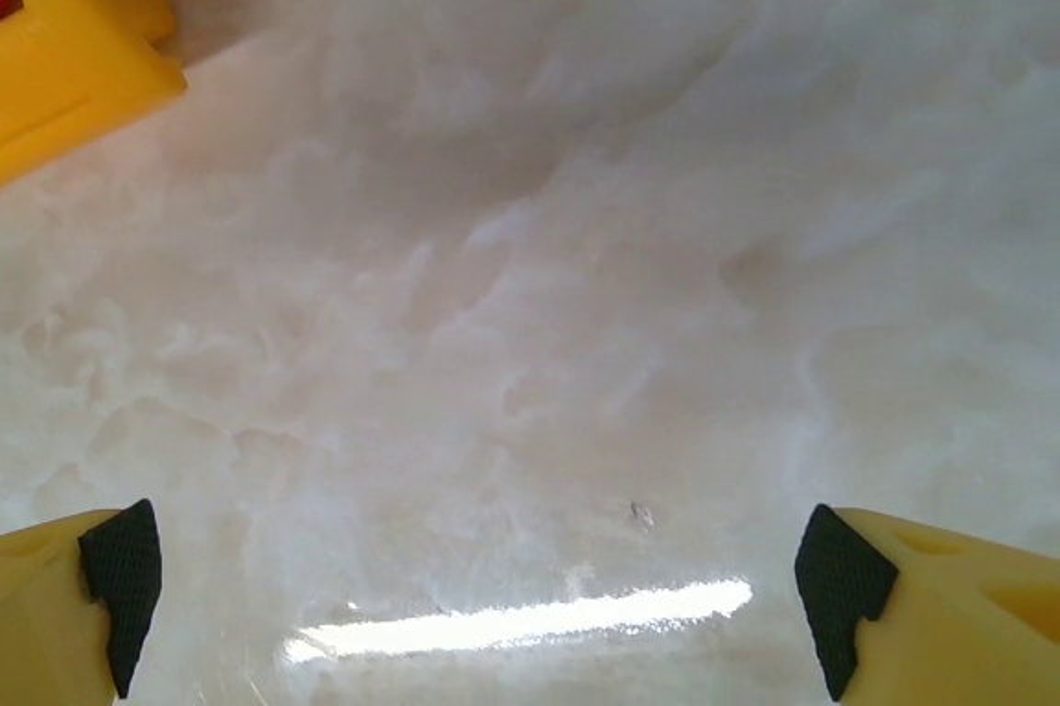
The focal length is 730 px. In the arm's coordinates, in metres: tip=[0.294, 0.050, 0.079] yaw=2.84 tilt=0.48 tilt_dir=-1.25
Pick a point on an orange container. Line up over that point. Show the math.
Orange container: at (11, 81)
Spot straight below the gripper: (566, 412)
Gap right in the picture ≈ -0.105 m
Gap up in the picture ≈ 0.071 m
Picture right, in the arm's axes = (cos(yaw), sin(yaw)) = (cos(2.84), sin(2.84)) = (-0.955, 0.297)
Picture up, in the arm's axes = (-sin(yaw), cos(yaw)) = (-0.297, -0.955)
Move = gap right × picture right + gap up × picture up = -0.105 × (-0.955, 0.297) + 0.071 × (-0.297, -0.955) = (0.079, -0.099) m
New position = tip + move = (0.294, 0.050) + (0.079, -0.099) = (0.373, -0.049) m
Length of the move = √(0.079² + (-0.099)²) = 0.127 m
Lined up before moving (within 0.02 m)? 0.127 ≥ 0.02, so no
